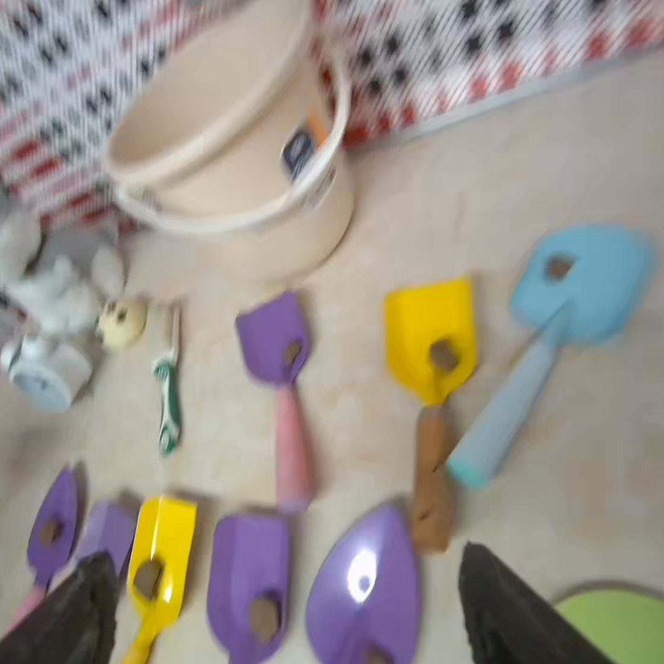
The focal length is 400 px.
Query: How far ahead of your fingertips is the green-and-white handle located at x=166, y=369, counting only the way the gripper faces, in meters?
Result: 0.345 m.
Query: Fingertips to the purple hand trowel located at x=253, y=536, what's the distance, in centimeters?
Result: 23.0 cm.
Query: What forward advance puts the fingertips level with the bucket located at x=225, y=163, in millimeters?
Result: 275 mm.
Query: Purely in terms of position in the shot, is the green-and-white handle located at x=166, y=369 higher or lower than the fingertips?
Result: Higher.
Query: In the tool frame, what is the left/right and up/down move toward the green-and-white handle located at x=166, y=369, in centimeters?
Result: Left: 14.0 cm; down: 13.6 cm.
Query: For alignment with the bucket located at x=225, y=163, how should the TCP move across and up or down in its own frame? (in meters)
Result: Left: 0.047 m; up: 0.072 m.
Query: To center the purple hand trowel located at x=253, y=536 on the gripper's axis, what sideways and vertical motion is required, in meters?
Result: Left: 0.025 m; down: 0.168 m.
